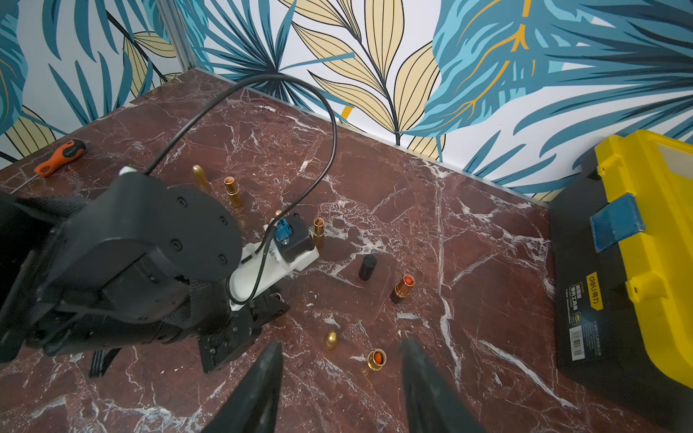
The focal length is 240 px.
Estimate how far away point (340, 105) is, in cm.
61.7
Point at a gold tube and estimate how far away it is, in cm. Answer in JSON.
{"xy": [232, 187], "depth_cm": 40.7}
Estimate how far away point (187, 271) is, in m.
0.12
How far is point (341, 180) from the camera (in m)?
0.51
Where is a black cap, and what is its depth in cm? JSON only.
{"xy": [369, 263], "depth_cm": 35.7}
